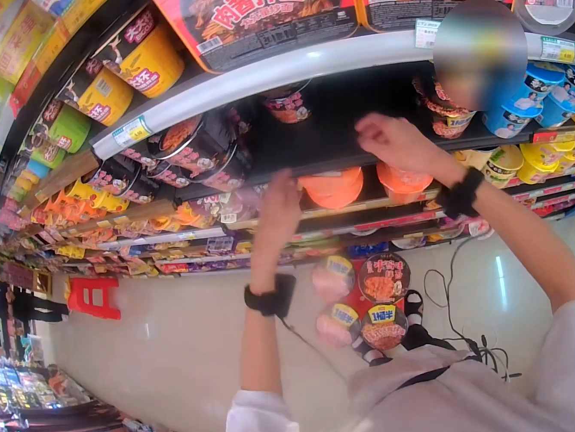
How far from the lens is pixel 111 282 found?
2046 millimetres

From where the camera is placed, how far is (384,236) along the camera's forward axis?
1.122 metres

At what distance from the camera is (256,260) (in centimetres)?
35.9

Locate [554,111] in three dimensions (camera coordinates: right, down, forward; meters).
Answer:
(0.550, -0.220, 0.302)

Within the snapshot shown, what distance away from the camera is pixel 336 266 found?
2.679 ft

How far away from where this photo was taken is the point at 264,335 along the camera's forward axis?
354 millimetres

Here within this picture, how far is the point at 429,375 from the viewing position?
40.1 centimetres

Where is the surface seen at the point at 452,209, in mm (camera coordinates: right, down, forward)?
(208, -7, 287)

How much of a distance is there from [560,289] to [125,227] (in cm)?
119.7

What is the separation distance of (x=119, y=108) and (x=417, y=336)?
139.1 centimetres

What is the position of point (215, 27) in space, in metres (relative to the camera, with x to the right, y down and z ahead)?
(-0.089, -0.203, 0.228)

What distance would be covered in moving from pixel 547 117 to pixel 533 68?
0.216 metres

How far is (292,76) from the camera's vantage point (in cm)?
30.6

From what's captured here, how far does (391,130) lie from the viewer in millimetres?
335

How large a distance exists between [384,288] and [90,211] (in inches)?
38.12

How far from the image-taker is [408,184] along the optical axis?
22.23 inches
